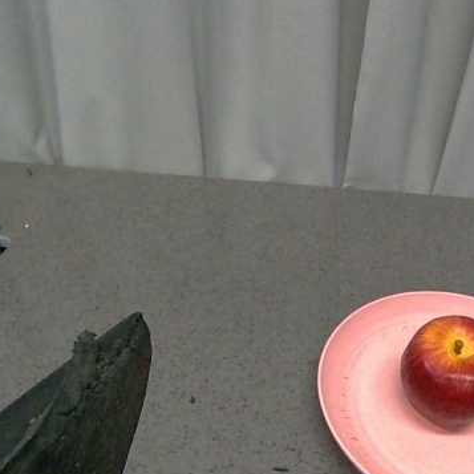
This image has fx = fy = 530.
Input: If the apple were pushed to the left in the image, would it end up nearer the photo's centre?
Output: yes
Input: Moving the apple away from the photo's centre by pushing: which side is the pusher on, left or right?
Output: left
